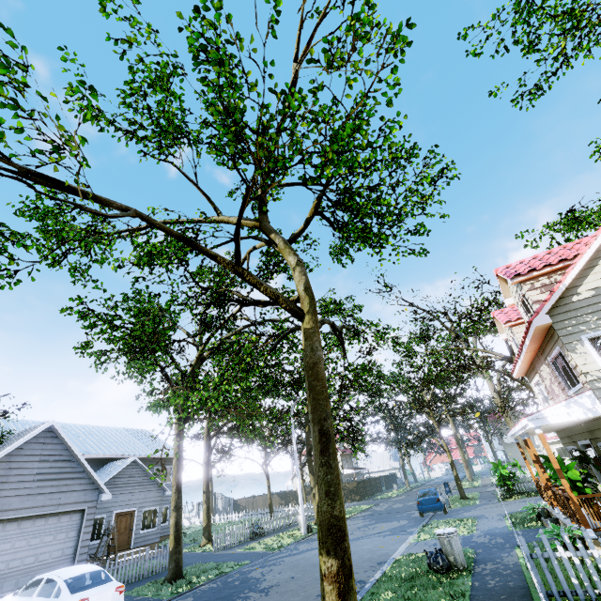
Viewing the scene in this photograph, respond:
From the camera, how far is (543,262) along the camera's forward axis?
1148 centimetres

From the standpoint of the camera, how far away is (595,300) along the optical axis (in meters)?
9.91

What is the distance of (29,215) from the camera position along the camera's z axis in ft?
39.1

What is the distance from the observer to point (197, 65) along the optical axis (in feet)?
16.5

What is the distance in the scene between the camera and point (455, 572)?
8578mm

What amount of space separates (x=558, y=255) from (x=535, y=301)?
2274 mm

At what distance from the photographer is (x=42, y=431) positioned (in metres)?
13.9

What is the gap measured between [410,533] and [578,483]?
8820 mm

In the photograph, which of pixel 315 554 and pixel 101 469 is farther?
pixel 101 469

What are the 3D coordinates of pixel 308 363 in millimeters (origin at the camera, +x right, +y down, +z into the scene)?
(168, 1333, 6320)

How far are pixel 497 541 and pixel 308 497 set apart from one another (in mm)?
37142

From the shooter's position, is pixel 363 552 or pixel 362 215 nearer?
pixel 362 215

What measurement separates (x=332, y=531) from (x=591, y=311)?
10.9 metres

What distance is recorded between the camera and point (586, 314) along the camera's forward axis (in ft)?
32.4

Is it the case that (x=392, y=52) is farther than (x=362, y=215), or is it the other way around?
(x=362, y=215)

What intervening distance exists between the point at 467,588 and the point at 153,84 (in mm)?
14566

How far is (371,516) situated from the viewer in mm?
23266

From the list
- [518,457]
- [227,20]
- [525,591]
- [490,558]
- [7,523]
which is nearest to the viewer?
[227,20]

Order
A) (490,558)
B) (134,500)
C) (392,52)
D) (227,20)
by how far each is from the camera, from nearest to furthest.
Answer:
(227,20) → (392,52) → (490,558) → (134,500)

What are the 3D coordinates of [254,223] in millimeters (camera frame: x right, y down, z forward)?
(-1418, -2334, 9164)

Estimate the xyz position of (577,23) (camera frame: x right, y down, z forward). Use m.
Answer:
(9.73, -9.76, 10.57)

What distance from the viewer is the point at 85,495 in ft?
47.5

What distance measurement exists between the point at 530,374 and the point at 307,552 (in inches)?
560
